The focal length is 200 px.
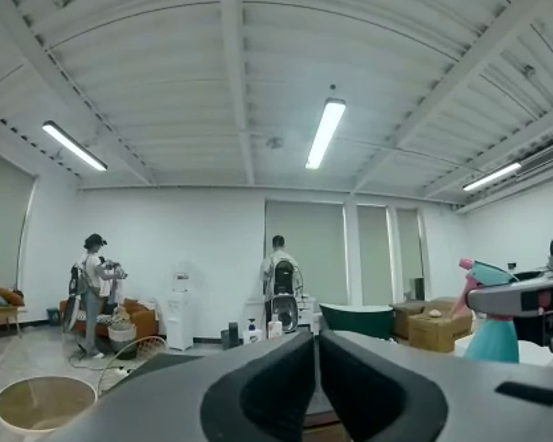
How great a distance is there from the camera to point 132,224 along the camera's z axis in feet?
11.10

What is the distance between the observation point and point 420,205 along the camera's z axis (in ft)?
12.16

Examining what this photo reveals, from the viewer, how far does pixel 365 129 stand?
7.113ft

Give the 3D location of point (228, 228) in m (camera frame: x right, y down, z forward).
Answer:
(-0.843, 0.124, 3.493)

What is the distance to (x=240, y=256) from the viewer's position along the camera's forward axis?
339.1 cm

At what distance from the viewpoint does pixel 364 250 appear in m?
3.52

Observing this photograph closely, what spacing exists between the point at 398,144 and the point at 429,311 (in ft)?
7.85

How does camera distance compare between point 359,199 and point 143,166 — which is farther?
point 359,199

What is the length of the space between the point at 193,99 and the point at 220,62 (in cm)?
56.4

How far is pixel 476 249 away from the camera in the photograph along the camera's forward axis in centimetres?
329.8

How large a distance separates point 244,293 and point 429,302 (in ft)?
9.94

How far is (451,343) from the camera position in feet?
5.48

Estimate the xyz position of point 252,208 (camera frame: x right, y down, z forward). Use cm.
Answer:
(-44.2, -22.6, 361.3)

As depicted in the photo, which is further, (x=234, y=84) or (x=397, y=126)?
(x=397, y=126)

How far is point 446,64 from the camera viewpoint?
1102 mm

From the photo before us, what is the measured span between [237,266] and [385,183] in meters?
3.17

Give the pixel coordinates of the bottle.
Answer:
(494, 339)

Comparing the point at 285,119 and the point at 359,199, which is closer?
the point at 285,119
